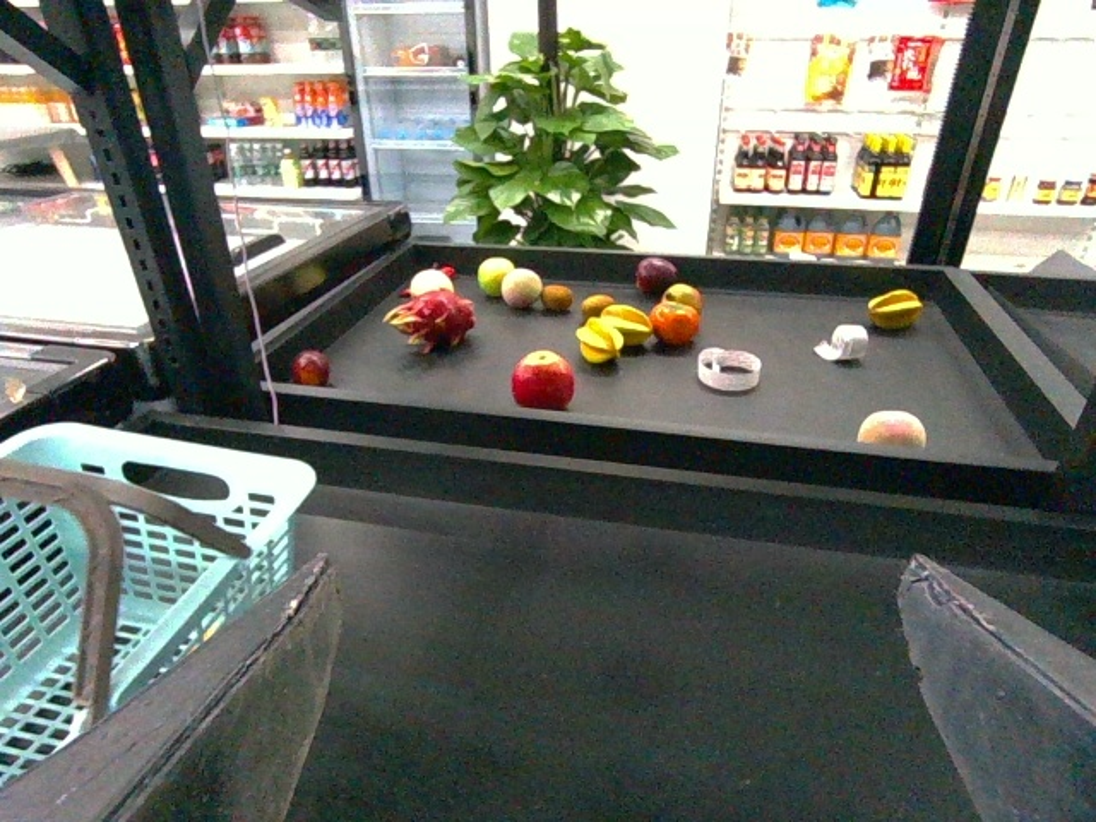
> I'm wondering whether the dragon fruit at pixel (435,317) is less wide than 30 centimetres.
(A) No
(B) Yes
(B) Yes
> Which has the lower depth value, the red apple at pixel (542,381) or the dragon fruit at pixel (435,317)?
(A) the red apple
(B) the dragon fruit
(A) the red apple
